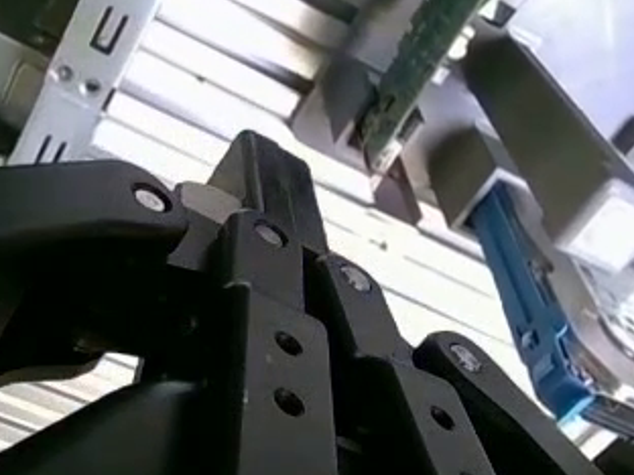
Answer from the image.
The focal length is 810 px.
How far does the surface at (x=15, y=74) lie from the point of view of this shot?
About 0.200 metres
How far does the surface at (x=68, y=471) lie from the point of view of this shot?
About 0.069 metres
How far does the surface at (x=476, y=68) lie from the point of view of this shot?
About 0.372 metres
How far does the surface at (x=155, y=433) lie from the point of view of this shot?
About 0.079 metres
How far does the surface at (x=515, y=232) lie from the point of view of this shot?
About 0.345 metres
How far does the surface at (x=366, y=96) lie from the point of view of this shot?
About 0.340 metres
